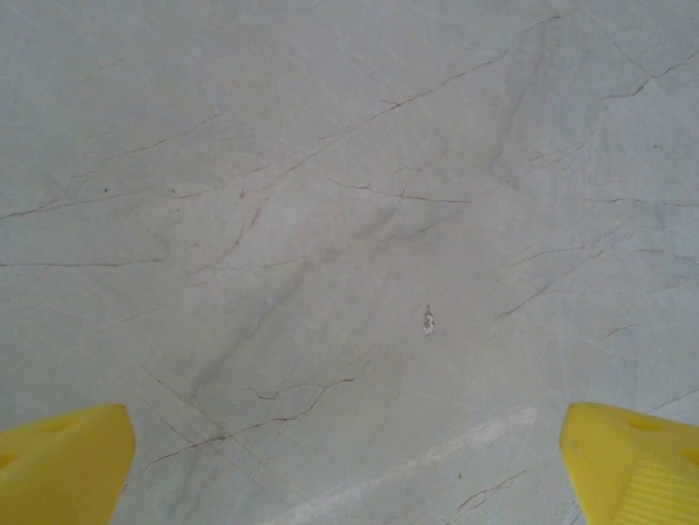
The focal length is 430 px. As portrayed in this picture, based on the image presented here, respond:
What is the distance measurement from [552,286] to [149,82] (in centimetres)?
18.4

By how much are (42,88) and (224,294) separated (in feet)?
0.328

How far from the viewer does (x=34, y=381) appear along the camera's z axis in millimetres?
143

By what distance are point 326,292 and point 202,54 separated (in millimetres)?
105

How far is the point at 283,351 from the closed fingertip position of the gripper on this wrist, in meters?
0.071

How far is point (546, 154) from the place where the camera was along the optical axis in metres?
0.193

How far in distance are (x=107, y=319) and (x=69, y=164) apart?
0.058m

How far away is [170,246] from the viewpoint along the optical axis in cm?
15.7

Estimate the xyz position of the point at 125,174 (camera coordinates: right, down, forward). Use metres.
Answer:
(-0.080, -0.033, 0.156)

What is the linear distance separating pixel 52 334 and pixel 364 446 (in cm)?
11.8

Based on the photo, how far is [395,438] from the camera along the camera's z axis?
0.164m

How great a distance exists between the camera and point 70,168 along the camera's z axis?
15.3cm

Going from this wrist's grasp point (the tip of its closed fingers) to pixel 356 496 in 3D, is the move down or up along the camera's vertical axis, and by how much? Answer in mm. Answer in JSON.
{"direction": "down", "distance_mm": 51}

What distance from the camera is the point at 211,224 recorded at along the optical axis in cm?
16.0

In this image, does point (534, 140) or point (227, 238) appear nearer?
point (227, 238)

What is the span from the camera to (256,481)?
0.501 feet

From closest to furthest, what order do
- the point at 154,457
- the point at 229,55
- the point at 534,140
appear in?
the point at 154,457 < the point at 229,55 < the point at 534,140

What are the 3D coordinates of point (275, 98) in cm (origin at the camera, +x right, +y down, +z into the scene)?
(-2.7, -6.6, 17.1)

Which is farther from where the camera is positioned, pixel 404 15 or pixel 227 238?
pixel 404 15

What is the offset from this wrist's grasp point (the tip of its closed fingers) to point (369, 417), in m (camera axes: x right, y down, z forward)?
(0.009, 0.023, 0.070)

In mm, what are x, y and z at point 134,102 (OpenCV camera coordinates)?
(-78, -61, 160)

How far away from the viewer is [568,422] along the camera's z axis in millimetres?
91

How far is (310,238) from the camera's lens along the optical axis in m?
0.167

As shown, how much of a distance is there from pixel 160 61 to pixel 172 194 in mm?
53

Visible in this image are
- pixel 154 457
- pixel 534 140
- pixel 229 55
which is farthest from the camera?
pixel 534 140

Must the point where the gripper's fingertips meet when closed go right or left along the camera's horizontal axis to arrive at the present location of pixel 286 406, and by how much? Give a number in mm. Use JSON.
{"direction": "left", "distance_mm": 22}

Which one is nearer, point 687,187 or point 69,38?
point 69,38
